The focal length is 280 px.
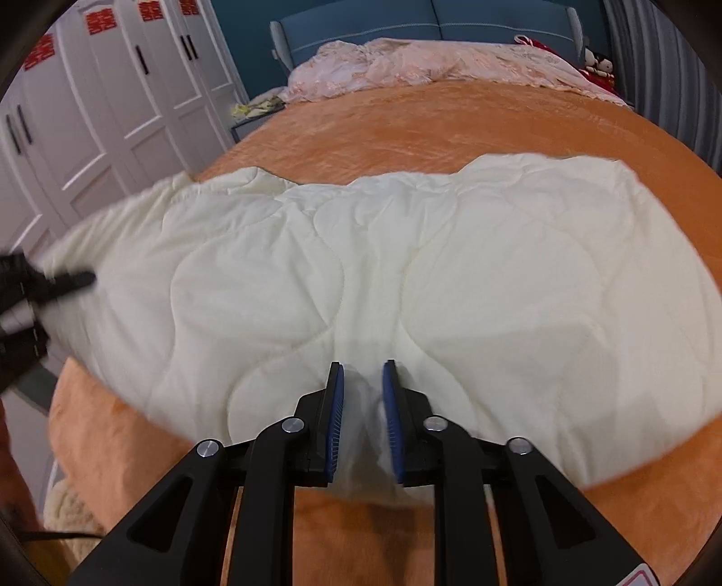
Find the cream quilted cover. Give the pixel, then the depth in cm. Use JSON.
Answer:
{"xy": [406, 270], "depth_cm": 15.5}

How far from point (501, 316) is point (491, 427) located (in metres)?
0.050

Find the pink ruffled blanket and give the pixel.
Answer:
(429, 62)

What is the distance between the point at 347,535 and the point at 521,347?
11.4cm

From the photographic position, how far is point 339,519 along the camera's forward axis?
98mm

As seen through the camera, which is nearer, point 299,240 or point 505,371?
point 505,371

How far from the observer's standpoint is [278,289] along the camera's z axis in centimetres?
15.6

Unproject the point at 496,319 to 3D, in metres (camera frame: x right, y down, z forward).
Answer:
(0.061, 0.008, 0.119)

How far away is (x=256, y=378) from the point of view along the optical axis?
126 millimetres

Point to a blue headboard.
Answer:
[429,22]

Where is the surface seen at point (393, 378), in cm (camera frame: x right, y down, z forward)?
(1.2, 2.9, 10.3)

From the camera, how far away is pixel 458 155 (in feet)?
1.102

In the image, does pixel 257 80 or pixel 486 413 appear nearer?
pixel 486 413

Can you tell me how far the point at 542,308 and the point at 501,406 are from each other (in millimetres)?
50

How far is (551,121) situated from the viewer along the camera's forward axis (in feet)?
1.353

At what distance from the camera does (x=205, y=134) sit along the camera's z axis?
47.63 inches

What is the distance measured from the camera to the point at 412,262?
6.17 inches

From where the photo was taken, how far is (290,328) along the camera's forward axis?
14.2 centimetres

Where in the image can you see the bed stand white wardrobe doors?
(113, 112)

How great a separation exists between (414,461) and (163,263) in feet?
0.646

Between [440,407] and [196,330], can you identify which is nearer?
[440,407]
